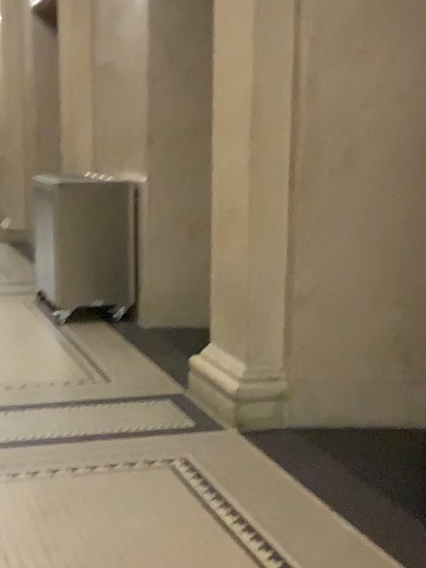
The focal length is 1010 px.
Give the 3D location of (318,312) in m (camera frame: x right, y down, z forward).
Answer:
(0.47, 0.13, 4.60)

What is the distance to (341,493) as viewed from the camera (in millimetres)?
3821

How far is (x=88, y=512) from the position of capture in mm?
3554

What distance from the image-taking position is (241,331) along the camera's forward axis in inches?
185

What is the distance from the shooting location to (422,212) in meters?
4.56

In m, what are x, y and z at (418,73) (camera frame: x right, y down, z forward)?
(0.87, -0.90, 4.47)

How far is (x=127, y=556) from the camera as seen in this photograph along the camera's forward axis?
3194mm

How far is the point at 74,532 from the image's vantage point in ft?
11.1

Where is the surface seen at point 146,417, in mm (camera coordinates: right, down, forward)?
(-315, 627, 4727)

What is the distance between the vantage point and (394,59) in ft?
14.6

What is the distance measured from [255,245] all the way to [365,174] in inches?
22.3

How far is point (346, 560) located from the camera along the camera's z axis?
321 cm

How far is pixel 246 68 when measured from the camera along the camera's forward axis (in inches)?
178
